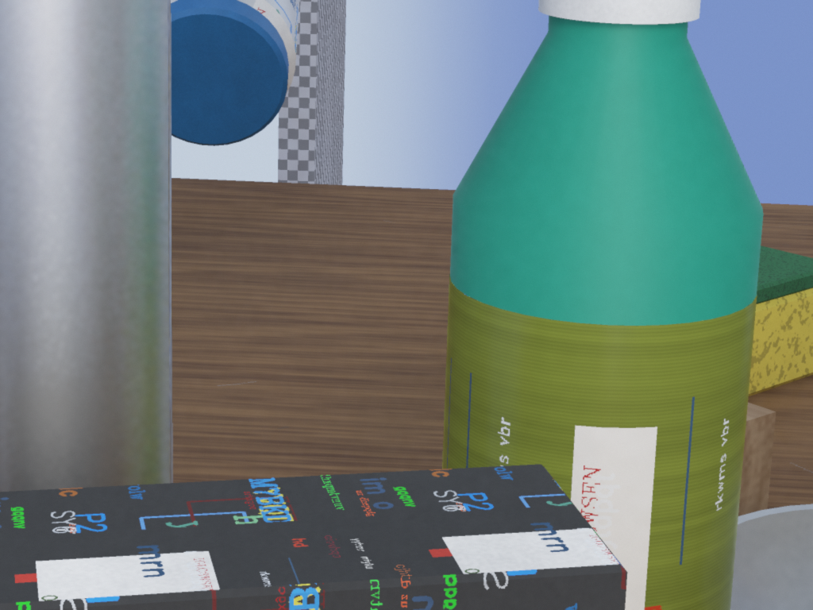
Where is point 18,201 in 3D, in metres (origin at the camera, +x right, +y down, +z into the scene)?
(-0.062, -0.017, 0.305)

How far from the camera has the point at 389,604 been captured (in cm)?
23.5

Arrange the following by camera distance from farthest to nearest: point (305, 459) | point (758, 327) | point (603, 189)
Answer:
1. point (758, 327)
2. point (305, 459)
3. point (603, 189)

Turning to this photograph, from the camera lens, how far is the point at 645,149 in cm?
34.1

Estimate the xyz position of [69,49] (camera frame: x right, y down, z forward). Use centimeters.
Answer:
(-5.3, -4.0, 30.0)

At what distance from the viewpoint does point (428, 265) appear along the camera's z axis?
75.1 centimetres

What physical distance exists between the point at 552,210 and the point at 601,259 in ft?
0.041

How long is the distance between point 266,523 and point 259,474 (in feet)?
0.922

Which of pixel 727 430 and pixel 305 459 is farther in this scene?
pixel 305 459

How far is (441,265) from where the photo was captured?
2.467ft

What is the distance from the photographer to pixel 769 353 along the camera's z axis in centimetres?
60.7

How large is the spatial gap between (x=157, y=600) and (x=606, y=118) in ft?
0.488

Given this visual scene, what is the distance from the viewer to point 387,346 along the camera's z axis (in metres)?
0.647

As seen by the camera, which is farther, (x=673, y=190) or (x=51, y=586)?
(x=673, y=190)

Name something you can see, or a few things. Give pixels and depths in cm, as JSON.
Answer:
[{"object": "jar", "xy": [229, 67], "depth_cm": 76.9}]

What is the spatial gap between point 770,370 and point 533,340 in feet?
0.915

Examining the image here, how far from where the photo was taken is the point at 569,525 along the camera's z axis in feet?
0.829

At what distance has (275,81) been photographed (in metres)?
0.773
